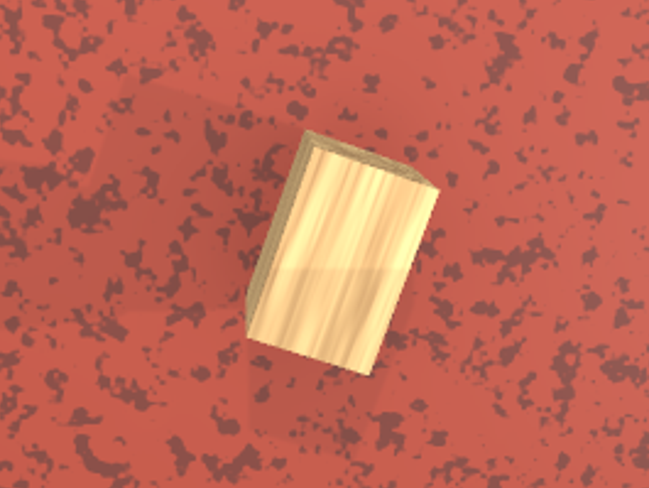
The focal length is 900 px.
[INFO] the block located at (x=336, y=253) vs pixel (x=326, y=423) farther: pixel (x=326, y=423)
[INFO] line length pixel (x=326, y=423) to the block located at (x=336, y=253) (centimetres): 3.9
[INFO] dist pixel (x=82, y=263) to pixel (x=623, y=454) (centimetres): 9.4
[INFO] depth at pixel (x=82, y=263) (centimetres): 13.8
